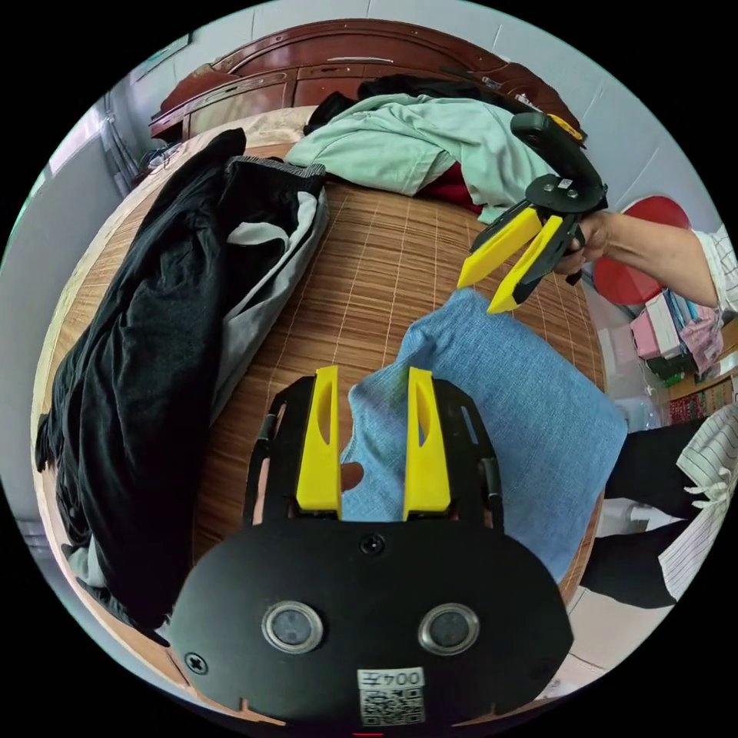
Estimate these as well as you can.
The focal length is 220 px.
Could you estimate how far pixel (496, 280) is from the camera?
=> 14.2 inches
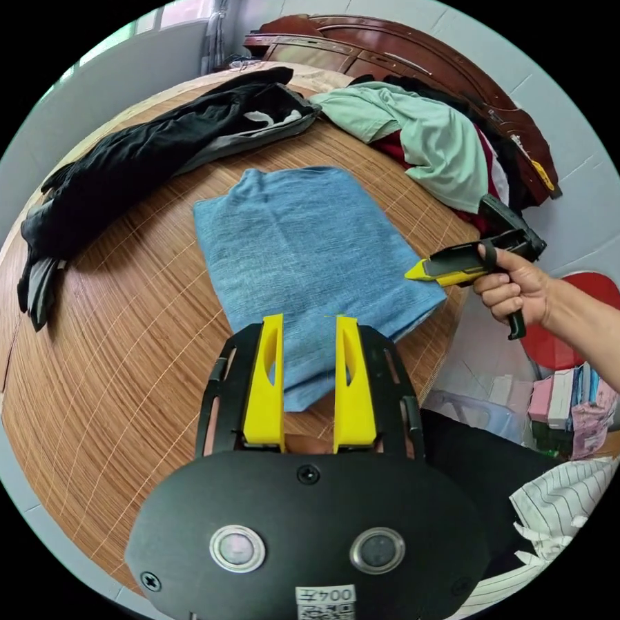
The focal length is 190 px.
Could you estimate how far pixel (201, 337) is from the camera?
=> 10.8 inches
